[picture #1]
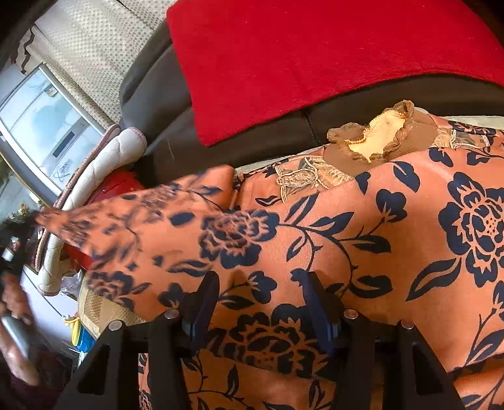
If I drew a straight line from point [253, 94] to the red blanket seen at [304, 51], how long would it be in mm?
Approx. 118 mm
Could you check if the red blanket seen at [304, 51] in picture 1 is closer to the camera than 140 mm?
No
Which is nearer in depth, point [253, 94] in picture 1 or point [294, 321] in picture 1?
Point [294, 321] in picture 1
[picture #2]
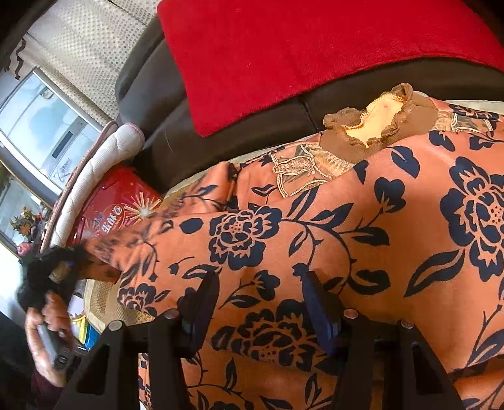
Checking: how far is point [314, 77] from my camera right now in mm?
Approx. 242 mm
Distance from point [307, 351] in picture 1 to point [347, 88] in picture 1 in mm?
Approx. 317 mm
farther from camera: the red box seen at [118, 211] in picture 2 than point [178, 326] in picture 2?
Yes
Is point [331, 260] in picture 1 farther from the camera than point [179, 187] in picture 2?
No
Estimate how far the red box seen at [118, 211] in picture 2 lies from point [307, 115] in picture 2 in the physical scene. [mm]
Approx. 544 mm
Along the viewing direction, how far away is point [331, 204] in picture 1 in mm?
Approx. 124 mm
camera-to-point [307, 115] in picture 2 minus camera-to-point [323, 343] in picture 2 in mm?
Approx. 224 mm
